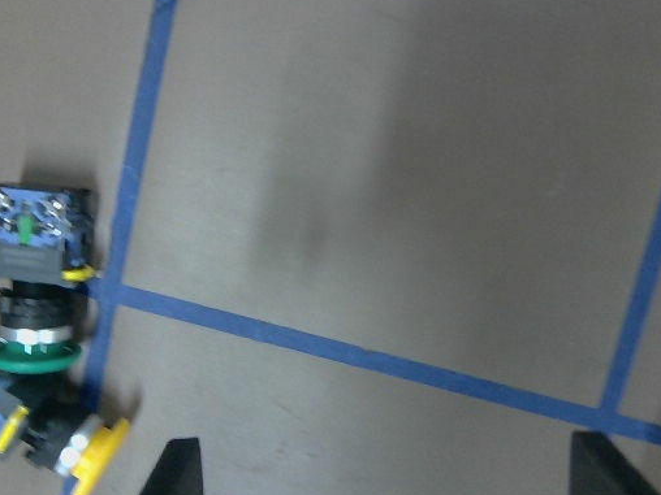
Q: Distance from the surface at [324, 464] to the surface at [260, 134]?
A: Best guess: 0.150m.
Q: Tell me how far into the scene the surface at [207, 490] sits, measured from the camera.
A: I'd say 0.279m.
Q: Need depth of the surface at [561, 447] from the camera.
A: The camera is 0.275m from the surface at [561, 447].
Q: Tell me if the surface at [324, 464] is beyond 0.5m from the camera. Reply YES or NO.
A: NO.
